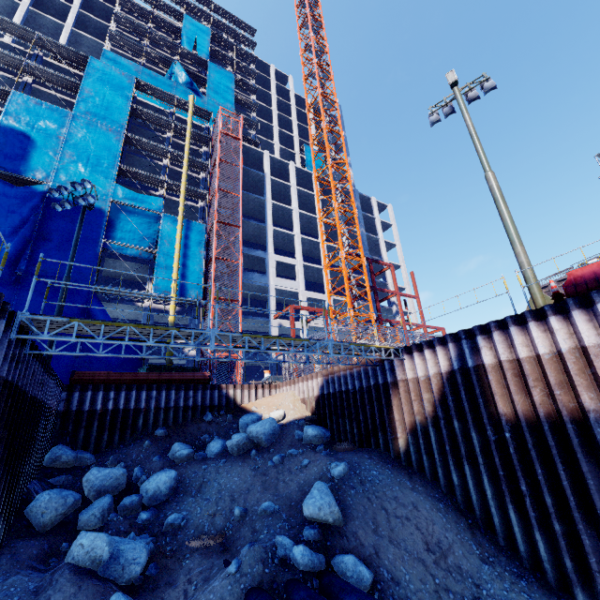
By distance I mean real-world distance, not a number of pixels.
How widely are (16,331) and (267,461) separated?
33.6ft

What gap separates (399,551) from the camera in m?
8.27

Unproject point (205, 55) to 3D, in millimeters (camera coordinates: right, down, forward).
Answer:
(-13946, -36149, 44406)

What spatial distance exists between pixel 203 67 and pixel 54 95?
24653 millimetres

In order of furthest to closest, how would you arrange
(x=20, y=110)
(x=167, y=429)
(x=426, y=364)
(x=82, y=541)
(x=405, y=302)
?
(x=405, y=302) → (x=20, y=110) → (x=167, y=429) → (x=426, y=364) → (x=82, y=541)

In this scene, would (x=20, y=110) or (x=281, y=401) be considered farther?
(x=20, y=110)

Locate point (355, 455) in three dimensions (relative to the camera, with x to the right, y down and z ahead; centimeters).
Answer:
(228, 635, 1228)

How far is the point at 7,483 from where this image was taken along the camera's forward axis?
759cm

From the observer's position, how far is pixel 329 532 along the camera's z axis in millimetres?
8742

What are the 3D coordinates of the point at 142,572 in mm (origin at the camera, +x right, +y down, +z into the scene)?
(-4451, 7674, 8453)

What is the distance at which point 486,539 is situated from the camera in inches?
334

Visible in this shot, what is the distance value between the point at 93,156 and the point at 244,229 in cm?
1575

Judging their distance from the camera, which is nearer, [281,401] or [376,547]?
[376,547]

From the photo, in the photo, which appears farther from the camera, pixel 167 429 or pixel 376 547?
pixel 167 429

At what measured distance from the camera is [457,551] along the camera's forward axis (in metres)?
8.21

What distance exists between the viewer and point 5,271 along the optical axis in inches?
780

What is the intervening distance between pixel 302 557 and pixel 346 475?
3.46 meters

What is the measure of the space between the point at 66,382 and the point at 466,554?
2296 cm

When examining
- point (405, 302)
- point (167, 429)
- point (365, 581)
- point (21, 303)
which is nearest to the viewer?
point (365, 581)

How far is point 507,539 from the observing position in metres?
8.29

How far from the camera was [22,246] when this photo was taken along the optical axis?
20828 mm

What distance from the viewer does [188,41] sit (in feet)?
143

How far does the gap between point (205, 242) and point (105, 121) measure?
14.2m
